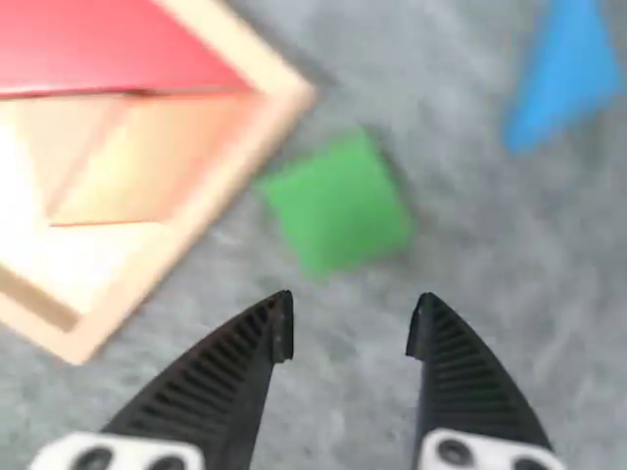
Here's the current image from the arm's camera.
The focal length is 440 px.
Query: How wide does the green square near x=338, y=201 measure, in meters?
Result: approximately 0.040 m
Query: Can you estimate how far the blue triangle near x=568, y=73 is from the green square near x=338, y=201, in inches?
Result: approximately 2.9 in
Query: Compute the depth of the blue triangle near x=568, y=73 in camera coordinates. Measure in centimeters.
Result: approximately 12.2 cm
